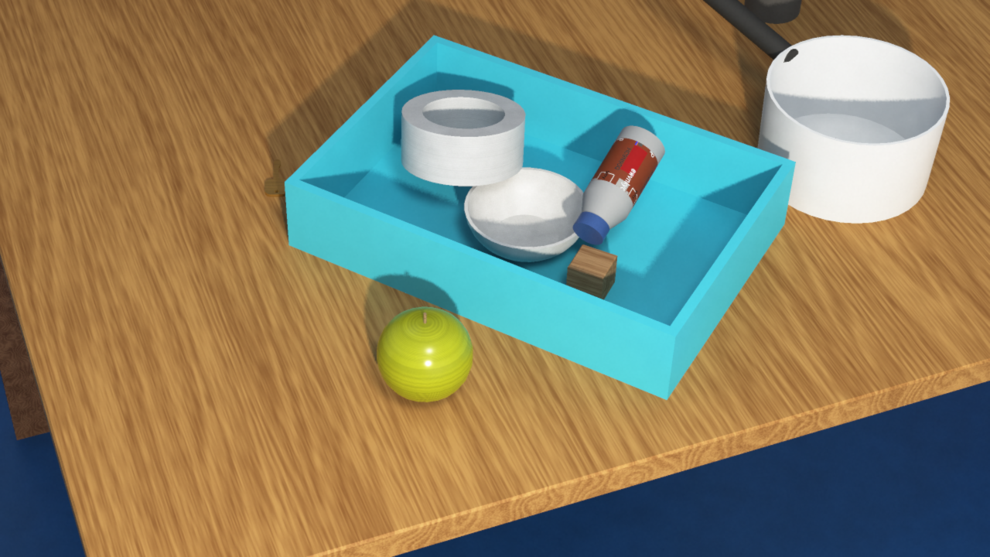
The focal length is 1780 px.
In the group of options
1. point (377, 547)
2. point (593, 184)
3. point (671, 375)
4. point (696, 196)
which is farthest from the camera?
point (696, 196)

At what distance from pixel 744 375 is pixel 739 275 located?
0.100 metres

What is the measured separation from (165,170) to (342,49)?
0.254m

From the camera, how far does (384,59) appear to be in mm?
1831

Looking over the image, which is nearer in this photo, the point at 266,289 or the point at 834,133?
the point at 266,289

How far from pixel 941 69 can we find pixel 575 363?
23.14 inches

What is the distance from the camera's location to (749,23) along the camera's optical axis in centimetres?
172.0

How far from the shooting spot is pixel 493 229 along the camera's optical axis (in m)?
1.632

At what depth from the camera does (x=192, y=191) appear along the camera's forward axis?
5.483 feet

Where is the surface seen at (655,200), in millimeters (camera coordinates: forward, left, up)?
(1674, -151, 73)

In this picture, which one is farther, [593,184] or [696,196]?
[696,196]

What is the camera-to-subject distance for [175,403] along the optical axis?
1.474 meters

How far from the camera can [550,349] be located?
5.007 feet

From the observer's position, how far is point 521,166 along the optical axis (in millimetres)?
1641

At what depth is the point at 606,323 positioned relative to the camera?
147.1 centimetres

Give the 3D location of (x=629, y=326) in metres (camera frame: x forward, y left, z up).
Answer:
(1.460, -0.110, -0.040)

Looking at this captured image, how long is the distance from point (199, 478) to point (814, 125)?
0.724 meters
